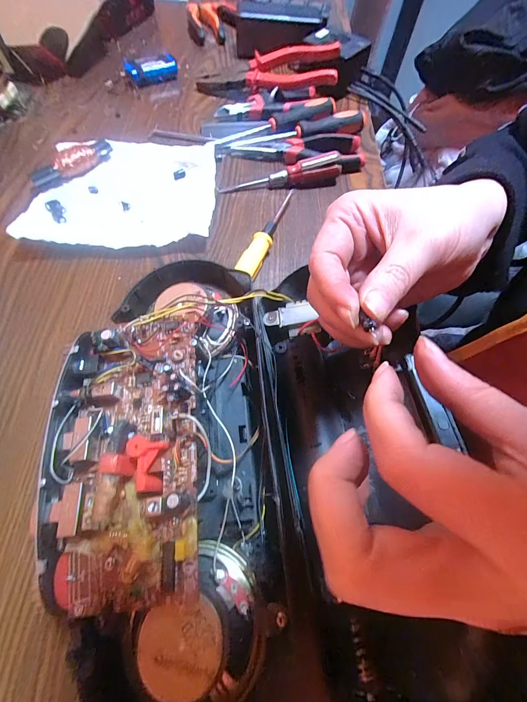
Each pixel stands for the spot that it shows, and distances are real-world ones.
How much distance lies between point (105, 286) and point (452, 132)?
0.73 meters

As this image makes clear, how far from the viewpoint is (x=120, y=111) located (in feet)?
1.31

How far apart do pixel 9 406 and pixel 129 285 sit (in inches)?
5.25

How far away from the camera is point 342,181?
14.46 inches

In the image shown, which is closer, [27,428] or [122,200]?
[27,428]

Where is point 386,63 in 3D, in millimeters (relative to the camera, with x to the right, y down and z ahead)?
(559, -1313, 1397)

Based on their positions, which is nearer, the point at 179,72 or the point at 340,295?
the point at 340,295

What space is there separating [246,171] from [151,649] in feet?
1.38

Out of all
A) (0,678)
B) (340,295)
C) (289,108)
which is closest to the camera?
(340,295)

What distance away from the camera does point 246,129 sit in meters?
0.39

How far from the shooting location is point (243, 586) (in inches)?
6.33

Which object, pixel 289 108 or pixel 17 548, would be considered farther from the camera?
pixel 289 108

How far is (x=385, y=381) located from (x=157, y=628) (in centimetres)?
15.3

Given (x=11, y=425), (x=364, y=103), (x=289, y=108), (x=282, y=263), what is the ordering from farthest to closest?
(x=364, y=103) > (x=289, y=108) > (x=282, y=263) > (x=11, y=425)

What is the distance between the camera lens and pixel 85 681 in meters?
0.13

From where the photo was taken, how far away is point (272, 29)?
1.473ft

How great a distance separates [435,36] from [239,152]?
70.56 inches

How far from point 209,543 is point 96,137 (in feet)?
1.50

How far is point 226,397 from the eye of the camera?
205 mm

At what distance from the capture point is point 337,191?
1.201 feet

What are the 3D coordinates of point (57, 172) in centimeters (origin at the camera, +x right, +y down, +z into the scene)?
(-21.8, -18.9, 32.5)

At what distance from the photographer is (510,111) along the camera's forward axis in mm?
556

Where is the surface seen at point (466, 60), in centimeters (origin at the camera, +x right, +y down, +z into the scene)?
(34.9, -49.8, 52.6)
